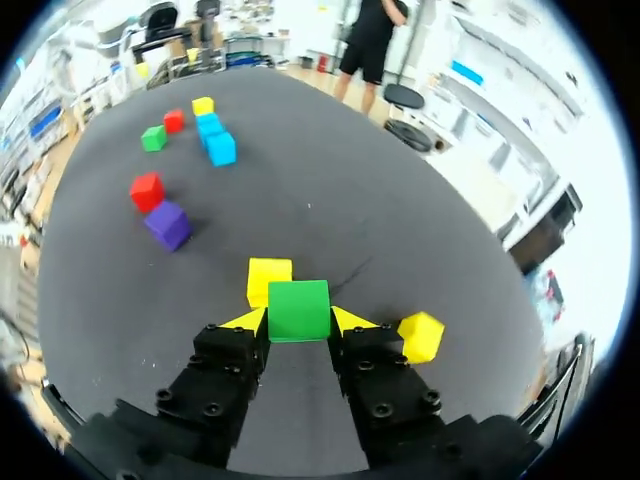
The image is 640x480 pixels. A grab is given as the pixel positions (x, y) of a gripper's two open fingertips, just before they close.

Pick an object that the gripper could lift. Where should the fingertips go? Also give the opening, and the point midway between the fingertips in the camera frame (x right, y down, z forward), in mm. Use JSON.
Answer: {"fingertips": [[188, 152], [235, 130]], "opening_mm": 83, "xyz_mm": [-135, -132, 262]}

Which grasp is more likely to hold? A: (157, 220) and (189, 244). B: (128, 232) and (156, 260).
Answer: A

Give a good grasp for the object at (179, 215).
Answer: [[145, 255], [199, 209]]

